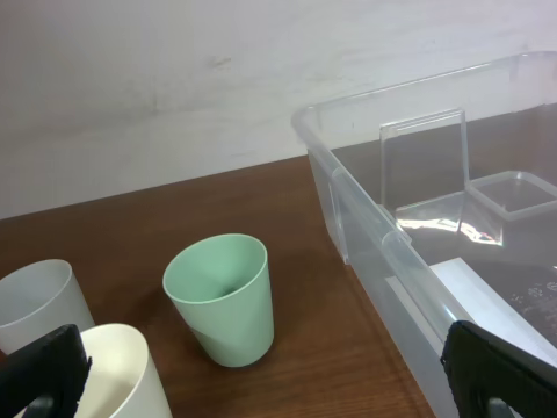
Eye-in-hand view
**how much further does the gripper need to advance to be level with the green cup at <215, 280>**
7.5 inches.

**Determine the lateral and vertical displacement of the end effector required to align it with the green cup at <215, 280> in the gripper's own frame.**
1.8 inches left and 4.8 inches down.

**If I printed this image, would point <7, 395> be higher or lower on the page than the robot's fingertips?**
Lower.

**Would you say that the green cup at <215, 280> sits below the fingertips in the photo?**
No.

